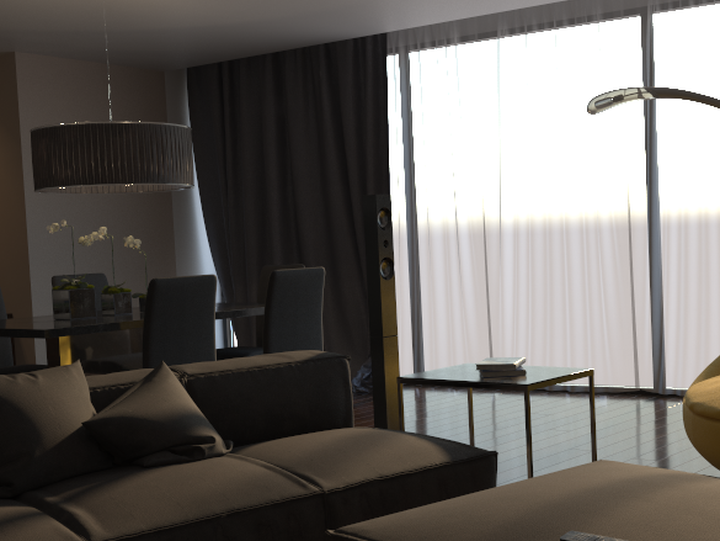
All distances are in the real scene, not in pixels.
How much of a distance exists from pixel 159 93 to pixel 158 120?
0.22m

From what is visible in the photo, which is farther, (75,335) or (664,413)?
(664,413)

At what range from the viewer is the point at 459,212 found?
7.66 meters

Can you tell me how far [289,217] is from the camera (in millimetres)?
8457

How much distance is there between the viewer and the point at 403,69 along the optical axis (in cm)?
793

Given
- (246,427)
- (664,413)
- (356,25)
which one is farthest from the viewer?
(356,25)

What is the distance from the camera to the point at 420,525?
254cm

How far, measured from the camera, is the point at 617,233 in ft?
22.8

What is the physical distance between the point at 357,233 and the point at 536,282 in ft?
4.77

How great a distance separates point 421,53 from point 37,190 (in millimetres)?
3217

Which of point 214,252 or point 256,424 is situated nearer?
point 256,424

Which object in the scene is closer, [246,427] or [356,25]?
[246,427]

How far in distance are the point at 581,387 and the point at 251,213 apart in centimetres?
296

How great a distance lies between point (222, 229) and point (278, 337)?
3739mm

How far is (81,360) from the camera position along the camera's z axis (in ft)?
18.2

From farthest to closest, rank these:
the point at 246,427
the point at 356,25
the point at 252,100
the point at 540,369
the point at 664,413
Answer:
the point at 252,100 → the point at 356,25 → the point at 664,413 → the point at 540,369 → the point at 246,427

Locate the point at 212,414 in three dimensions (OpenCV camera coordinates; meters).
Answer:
(-0.50, 0.49, 3.72)

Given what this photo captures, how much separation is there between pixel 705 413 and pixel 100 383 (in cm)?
228

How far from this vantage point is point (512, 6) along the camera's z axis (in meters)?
6.73

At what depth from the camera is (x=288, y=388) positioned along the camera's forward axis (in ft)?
12.8

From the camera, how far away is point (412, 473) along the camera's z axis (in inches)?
128

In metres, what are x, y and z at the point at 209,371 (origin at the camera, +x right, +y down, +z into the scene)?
(-0.52, 0.35, 3.80)

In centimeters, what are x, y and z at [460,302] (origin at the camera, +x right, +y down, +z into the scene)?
(73, 23, 776)
